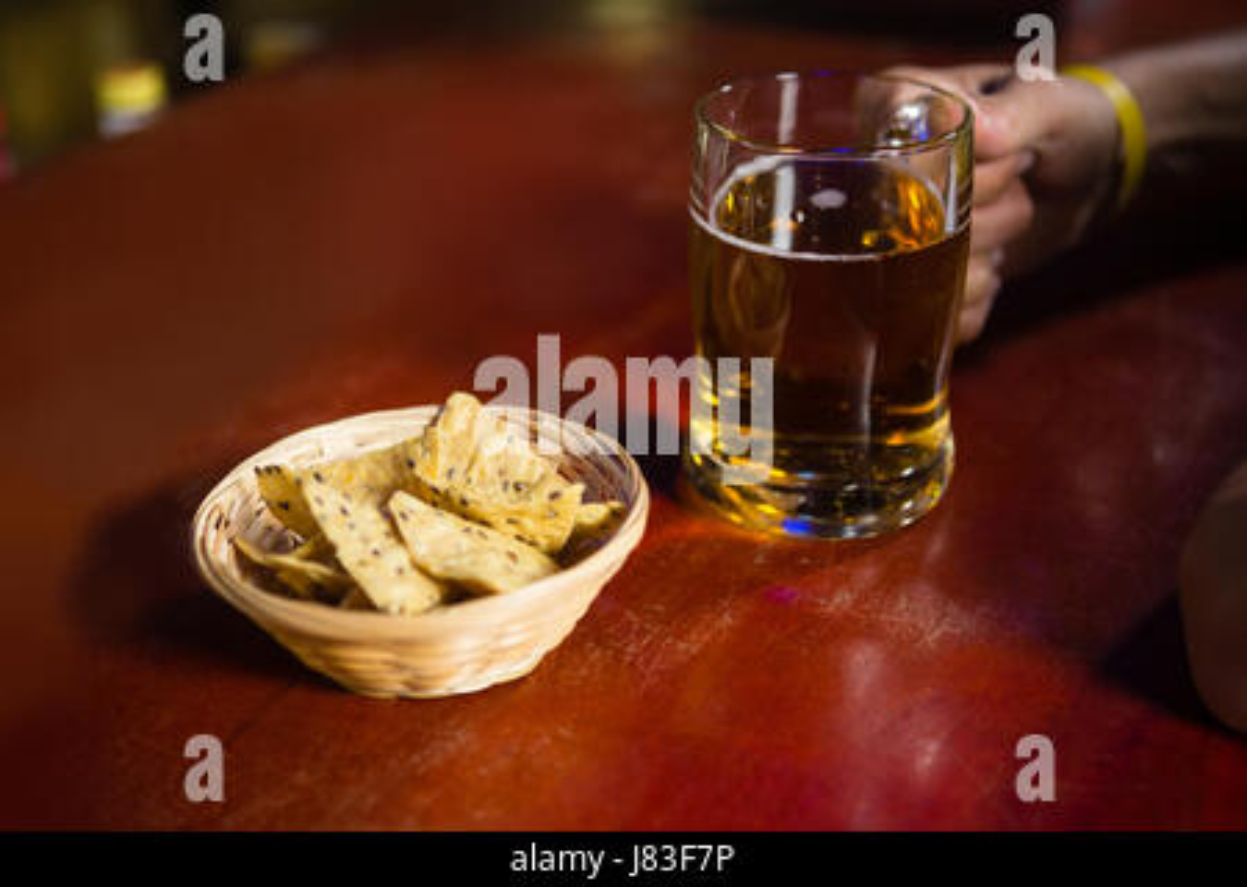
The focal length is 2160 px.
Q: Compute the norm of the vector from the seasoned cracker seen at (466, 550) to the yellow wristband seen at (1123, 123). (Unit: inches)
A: 16.1
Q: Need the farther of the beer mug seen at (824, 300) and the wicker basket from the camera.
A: beer mug
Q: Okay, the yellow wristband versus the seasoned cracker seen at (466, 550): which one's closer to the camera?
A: seasoned cracker
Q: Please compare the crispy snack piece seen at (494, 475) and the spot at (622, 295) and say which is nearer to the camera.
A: crispy snack piece seen at (494, 475)
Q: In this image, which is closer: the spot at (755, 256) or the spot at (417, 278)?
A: spot at (755, 256)
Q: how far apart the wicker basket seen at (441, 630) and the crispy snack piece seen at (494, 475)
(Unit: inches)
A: 3.3
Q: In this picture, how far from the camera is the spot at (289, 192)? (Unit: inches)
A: 42.3
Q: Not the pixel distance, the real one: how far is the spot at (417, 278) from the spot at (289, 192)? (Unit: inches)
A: 5.7
